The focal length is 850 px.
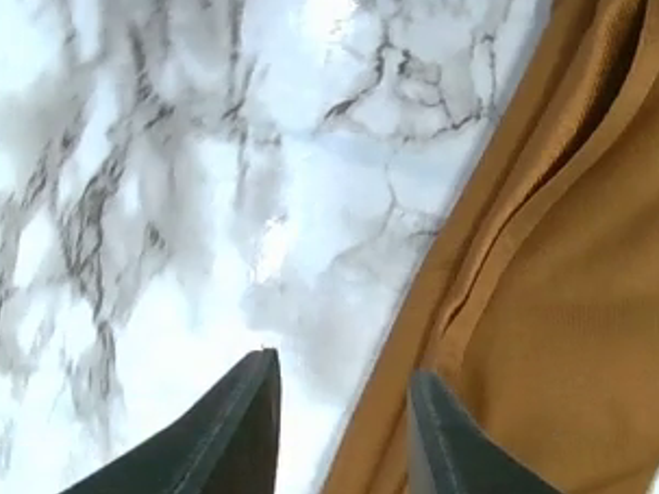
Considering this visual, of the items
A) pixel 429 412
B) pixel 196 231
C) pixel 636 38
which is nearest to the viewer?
pixel 429 412

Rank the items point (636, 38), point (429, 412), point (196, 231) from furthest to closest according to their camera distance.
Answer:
point (196, 231) > point (636, 38) > point (429, 412)

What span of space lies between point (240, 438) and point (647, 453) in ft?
0.503

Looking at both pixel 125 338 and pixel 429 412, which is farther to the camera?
pixel 125 338

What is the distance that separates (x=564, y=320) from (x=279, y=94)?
0.100m

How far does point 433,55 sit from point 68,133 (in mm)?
105

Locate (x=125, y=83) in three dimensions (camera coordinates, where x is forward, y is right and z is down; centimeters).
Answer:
(24.3, -5.7, -4.5)

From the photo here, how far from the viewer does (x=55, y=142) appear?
0.245 metres

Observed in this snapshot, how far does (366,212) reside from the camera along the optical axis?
241 mm

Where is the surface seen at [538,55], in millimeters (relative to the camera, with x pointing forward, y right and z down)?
(225, 55, -50)

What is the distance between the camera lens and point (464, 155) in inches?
9.39

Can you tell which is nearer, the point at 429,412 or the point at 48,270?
the point at 429,412

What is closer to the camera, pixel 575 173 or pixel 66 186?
pixel 575 173

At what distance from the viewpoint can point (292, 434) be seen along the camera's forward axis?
247mm

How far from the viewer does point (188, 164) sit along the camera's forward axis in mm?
243

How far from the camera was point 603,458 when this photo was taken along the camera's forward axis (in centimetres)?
22.2

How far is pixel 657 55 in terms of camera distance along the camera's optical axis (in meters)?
0.205

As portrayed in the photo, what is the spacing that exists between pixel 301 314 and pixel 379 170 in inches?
1.83

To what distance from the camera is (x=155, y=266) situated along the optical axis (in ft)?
0.806

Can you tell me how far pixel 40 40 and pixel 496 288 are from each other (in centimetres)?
14.3

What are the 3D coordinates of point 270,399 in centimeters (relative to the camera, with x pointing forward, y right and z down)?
(13.4, -0.9, 2.4)

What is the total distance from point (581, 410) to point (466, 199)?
0.064 metres

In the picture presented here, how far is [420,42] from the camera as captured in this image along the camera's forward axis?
0.778 ft
